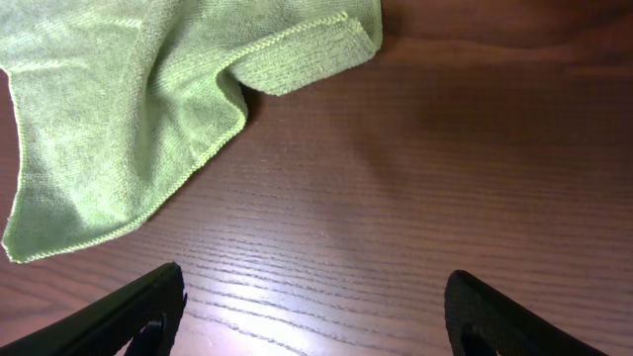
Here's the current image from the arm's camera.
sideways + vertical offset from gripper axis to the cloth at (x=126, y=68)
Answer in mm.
106 to the left / 52 up
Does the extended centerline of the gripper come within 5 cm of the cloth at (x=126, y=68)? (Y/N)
N
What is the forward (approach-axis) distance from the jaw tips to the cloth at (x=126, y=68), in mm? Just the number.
115
